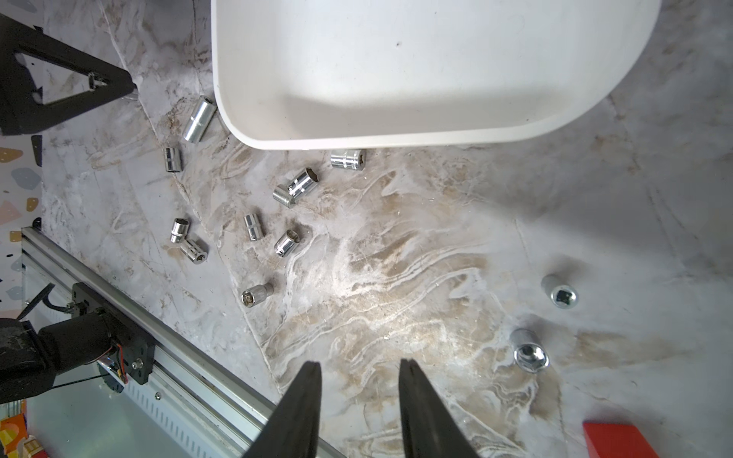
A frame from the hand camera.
Prompt: The chrome socket at (204, 110) is the goal: which vertical direction on screen gets the small socket at (197, 255) there?
Response: Up

Prompt: Are the fingers to the left of the small socket at (197, 255)?
Response: Nope

Prompt: Which direction, right or left, takes the gripper closer to the chrome socket at (204, 110)?
Response: Left

Prompt: So in this frame, is the slim socket at (288, 241) off to the right or the left of the gripper?
Response: Left

Prompt: To reach the chrome socket at (204, 110), which vertical direction in the picture must the slim socket at (288, 241) travel?
Response: Up

